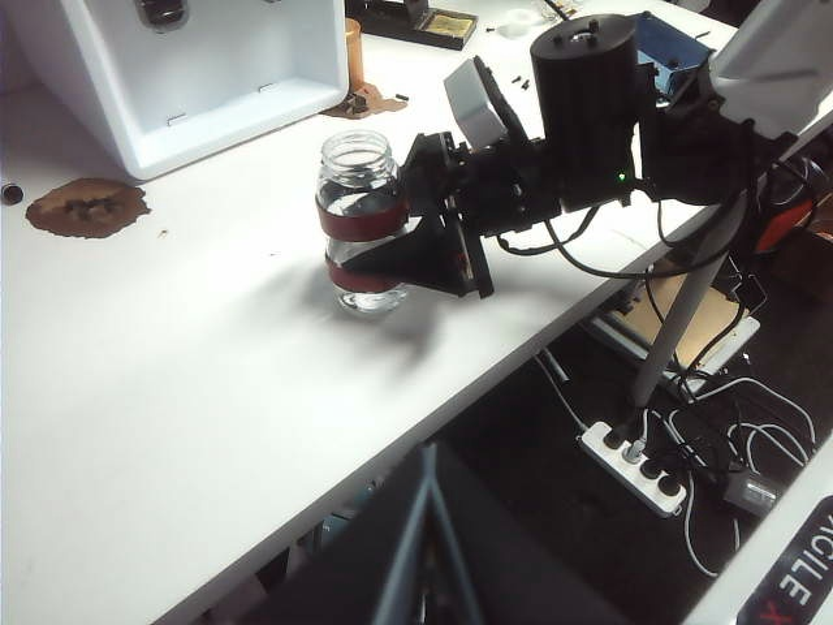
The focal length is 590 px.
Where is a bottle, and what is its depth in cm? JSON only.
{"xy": [362, 207], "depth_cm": 38.7}
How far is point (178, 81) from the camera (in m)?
0.576
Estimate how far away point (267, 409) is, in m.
0.408
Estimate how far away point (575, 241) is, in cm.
53.0
